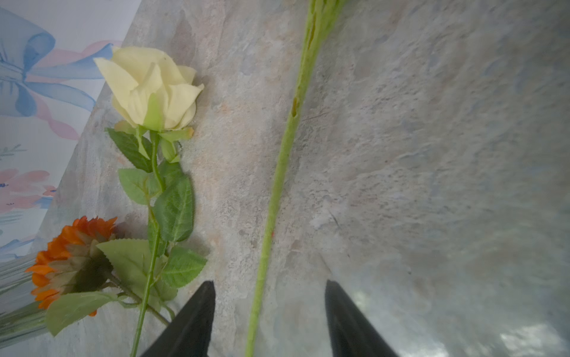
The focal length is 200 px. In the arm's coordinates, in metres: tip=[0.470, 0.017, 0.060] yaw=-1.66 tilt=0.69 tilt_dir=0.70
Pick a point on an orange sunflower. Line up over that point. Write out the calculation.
Orange sunflower: pixel (70, 268)
Spot straight below the gripper: (306, 261)
Offset right in the picture ≈ -0.239 m
Offset up in the picture ≈ -0.038 m
Picture right, in the arm's axes = (cos(yaw), sin(yaw)) = (cos(-1.66), sin(-1.66)) = (-0.089, -0.996)
Picture up, in the arm's axes = (-sin(yaw), cos(yaw)) = (0.996, -0.089)
Move = offset right · picture right + offset up · picture up = -0.239 · (-0.089, -0.996) + (-0.038) · (0.996, -0.089) = (-0.017, 0.241) m
Target = tip + move = (0.470, 0.017) + (-0.017, 0.241) = (0.453, 0.258) m
Length of the move = √((-0.017)² + 0.241²) = 0.242 m
Lined up before the move (within 0.02 m)? 0.242 ≥ 0.02, so no
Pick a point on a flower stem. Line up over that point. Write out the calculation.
Flower stem: pixel (155, 138)
Spot straight below the gripper: (306, 261)
Offset right in the picture ≈ -0.133 m
Offset up in the picture ≈ 0.083 m
Picture right, in the arm's axes = (cos(yaw), sin(yaw)) = (cos(-1.66), sin(-1.66)) = (-0.089, -0.996)
Picture up, in the arm's axes = (-sin(yaw), cos(yaw)) = (0.996, -0.089)
Move = offset right · picture right + offset up · picture up = -0.133 · (-0.089, -0.996) + 0.083 · (0.996, -0.089) = (0.095, 0.125) m
Target = tip + move = (0.470, 0.017) + (0.095, 0.125) = (0.565, 0.142) m
Length of the move = √(0.095² + 0.125²) = 0.157 m
Lined up before the move (within 0.02 m)? 0.157 ≥ 0.02, so no
